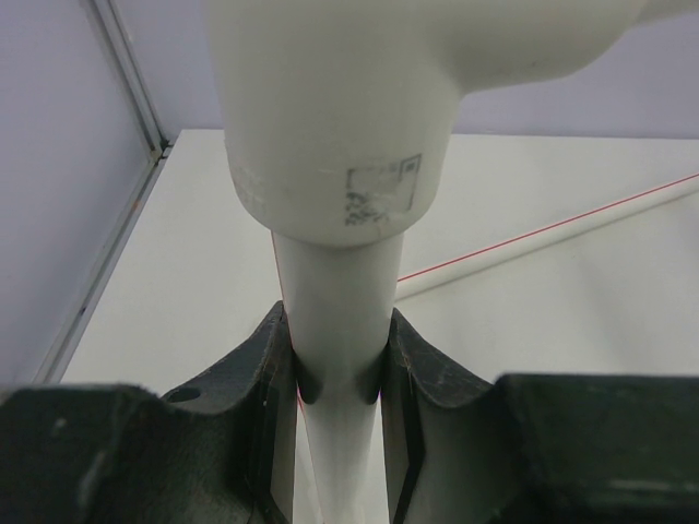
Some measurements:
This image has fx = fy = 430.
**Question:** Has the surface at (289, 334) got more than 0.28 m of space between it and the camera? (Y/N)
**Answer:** N

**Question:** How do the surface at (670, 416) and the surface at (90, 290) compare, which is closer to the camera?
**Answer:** the surface at (670, 416)

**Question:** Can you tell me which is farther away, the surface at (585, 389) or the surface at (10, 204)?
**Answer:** the surface at (10, 204)

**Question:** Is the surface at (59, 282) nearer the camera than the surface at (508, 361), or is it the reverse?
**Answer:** the surface at (508, 361)

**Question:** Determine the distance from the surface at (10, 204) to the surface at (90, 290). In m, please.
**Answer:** 0.140 m

